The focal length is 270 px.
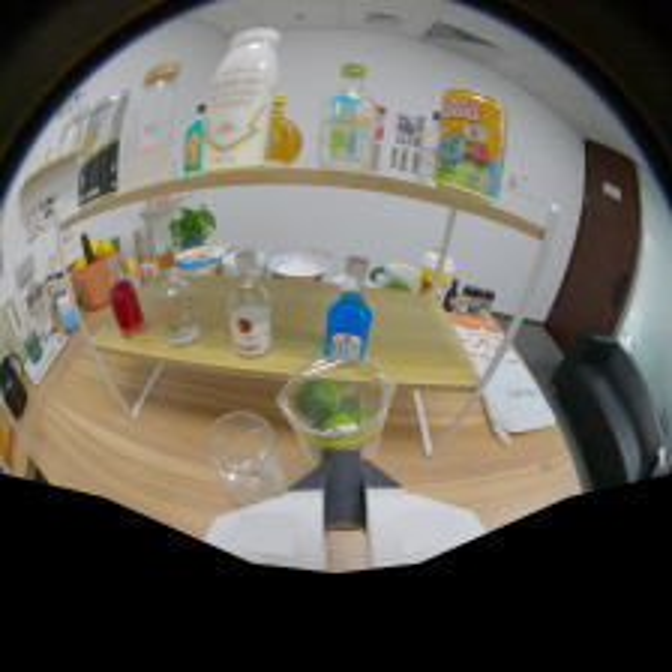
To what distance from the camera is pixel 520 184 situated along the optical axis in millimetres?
1504

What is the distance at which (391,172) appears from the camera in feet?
5.242

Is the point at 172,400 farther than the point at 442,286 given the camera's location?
No

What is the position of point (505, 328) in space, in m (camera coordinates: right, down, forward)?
(1.635, -0.091, 2.154)

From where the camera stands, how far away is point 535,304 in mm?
2171

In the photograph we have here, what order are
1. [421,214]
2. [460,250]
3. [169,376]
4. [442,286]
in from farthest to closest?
1. [460,250]
2. [421,214]
3. [442,286]
4. [169,376]

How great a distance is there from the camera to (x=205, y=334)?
265 millimetres

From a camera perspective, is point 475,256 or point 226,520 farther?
point 475,256

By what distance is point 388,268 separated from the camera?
2.135 ft

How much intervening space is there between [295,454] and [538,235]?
1.206 feet

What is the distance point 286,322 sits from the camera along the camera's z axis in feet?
0.969

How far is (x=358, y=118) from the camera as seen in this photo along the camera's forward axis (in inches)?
4.94

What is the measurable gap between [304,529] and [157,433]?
0.369 meters

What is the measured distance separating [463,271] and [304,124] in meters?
1.774

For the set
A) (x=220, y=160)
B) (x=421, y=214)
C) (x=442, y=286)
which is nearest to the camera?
(x=220, y=160)

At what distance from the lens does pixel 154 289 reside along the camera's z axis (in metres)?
0.340

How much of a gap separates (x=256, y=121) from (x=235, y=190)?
6.515 feet

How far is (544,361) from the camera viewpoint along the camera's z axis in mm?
1799

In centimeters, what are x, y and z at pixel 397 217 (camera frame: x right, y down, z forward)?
(46.8, -92.1, 181.8)

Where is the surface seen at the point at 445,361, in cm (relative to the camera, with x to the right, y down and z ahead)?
(11.9, 2.6, 26.8)

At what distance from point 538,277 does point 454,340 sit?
15.2cm

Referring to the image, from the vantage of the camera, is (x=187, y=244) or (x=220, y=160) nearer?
(x=220, y=160)

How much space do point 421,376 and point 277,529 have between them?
0.686 ft
